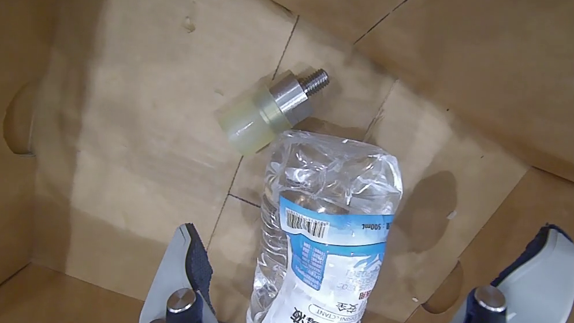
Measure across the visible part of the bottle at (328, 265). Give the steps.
Physical size ≈ 6.7 cm
Edges: (260, 247), (376, 278)
Size in the image = √((376 − 260)² + (278 − 247)²) = 120 px
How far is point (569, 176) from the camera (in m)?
0.150
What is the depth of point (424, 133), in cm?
17.5
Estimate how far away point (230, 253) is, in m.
0.203
